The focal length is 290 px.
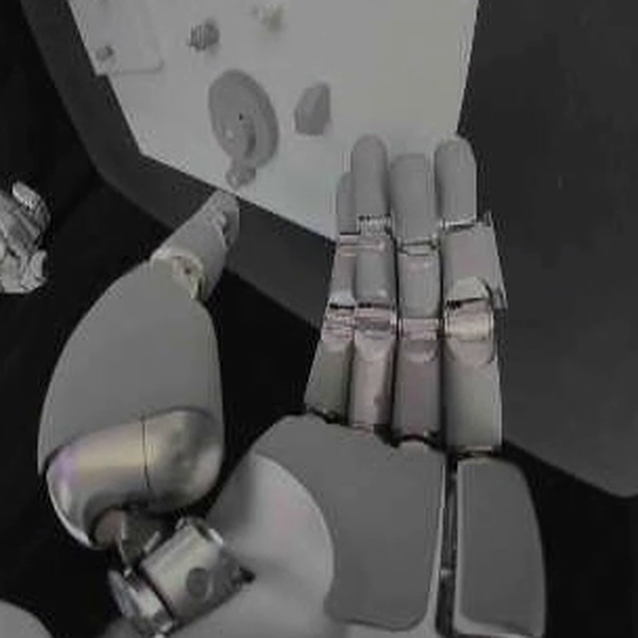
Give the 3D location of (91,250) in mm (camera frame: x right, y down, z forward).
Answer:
(-995, -201, 1008)

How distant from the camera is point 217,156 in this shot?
0.231 m

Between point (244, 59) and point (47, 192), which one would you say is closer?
point (244, 59)

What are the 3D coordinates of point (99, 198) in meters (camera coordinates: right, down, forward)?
(-0.983, -0.397, 1.011)

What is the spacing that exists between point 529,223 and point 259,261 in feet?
0.889

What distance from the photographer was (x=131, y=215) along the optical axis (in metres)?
1.075

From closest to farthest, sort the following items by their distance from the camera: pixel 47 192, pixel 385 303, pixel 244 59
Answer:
pixel 385 303, pixel 244 59, pixel 47 192

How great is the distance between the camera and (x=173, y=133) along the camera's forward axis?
241 millimetres

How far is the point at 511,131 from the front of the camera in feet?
0.364

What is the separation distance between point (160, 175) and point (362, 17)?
1.102ft

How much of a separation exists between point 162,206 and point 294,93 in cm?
35.0

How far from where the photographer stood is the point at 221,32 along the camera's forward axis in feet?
0.442

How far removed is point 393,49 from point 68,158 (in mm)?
1359

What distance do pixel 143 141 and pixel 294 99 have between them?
251 mm

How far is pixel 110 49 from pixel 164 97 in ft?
0.244

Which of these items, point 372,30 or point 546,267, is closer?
point 372,30

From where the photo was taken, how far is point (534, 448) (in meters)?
0.283

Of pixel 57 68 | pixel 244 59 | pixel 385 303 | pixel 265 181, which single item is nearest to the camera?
pixel 385 303

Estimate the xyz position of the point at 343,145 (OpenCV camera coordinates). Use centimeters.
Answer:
(1.5, -8.1, 15.9)

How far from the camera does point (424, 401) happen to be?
89mm

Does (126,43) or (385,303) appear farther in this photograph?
(126,43)

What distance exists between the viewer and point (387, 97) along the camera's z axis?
0.125 m

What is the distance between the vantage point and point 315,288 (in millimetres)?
293
